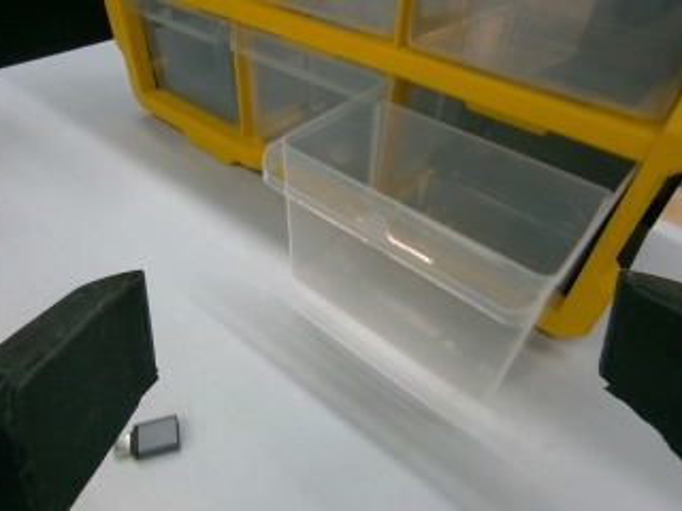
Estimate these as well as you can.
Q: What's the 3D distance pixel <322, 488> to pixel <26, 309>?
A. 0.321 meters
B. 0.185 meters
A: B. 0.185 meters
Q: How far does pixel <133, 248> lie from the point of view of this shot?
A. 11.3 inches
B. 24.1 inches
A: A. 11.3 inches
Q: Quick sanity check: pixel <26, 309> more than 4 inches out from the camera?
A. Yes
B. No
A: A. Yes
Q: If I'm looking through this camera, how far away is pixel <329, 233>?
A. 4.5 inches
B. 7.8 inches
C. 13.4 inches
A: B. 7.8 inches
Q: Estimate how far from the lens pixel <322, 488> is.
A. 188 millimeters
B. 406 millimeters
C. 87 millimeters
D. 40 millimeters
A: A. 188 millimeters
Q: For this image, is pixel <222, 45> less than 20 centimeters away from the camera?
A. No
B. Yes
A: A. No
